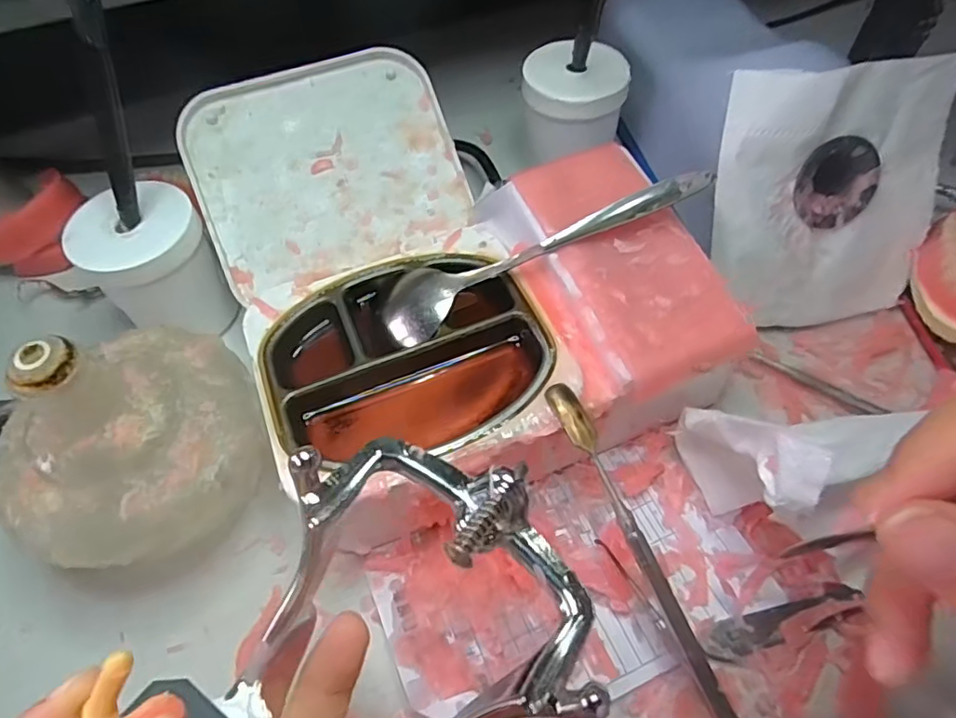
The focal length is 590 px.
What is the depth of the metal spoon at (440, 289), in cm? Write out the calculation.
Edge pixels: (395, 344), (708, 171)
True size across the view ~ 15.0 cm
Apparent size = sqrt((708 - 395)**2 + (344 - 171)**2) = 358 px
Distance = focal length * true size / apparent size = 590 * 15.0 / 358 = 24.7 cm
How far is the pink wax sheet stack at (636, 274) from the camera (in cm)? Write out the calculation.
Edge pixels: (540, 165), (677, 385)
True size across the view ~ 10.7 cm
Apparent size = sqrt((677 - 540)**2 + (385 - 165)**2) = 259 px
Distance = focal length * true size / apparent size = 590 * 10.7 / 259 = 24.4 cm
